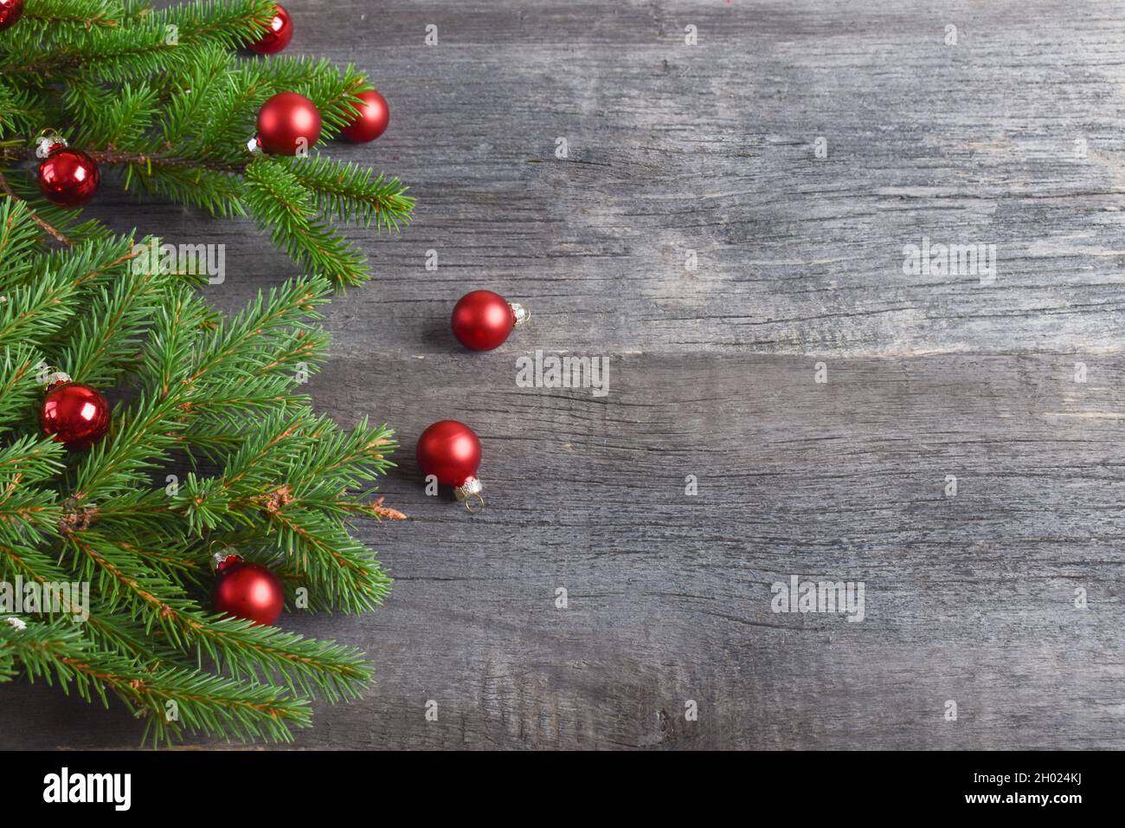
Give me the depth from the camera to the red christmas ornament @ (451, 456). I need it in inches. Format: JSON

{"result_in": 22.7}

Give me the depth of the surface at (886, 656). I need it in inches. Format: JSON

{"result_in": 23.1}

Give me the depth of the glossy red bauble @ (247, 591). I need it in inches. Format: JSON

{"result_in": 21.0}

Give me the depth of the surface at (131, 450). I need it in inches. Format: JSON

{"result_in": 19.7}

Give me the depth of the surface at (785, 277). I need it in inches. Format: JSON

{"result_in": 24.6}

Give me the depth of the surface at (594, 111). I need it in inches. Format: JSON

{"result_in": 25.4}

